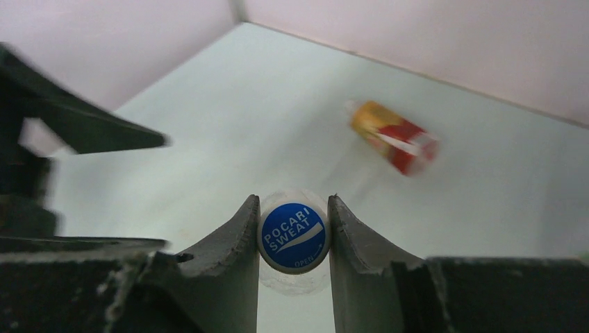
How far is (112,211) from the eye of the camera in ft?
1.69

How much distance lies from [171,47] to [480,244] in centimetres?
80.6

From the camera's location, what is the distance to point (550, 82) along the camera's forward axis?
0.51 m

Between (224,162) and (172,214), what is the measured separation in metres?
0.13

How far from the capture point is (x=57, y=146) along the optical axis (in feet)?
2.16

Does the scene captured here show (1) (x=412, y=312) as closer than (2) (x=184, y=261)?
Yes

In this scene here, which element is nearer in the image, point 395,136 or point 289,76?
point 395,136

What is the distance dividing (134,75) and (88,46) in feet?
0.38

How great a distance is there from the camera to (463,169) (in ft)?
1.58

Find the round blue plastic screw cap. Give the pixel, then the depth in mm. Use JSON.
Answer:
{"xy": [294, 236], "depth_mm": 109}

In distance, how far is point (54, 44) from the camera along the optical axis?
58.7 cm

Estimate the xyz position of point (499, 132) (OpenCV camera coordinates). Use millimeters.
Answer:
(354, -59, 517)

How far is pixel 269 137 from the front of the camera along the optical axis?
1.889 ft

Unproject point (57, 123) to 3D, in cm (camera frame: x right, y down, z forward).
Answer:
(-18.0, -3.2, 22.3)

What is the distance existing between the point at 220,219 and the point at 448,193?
0.36m

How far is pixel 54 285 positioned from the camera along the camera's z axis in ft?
0.11

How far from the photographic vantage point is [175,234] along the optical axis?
473 millimetres

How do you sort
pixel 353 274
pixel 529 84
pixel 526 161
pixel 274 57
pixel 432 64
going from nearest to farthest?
pixel 353 274 < pixel 526 161 < pixel 529 84 < pixel 432 64 < pixel 274 57
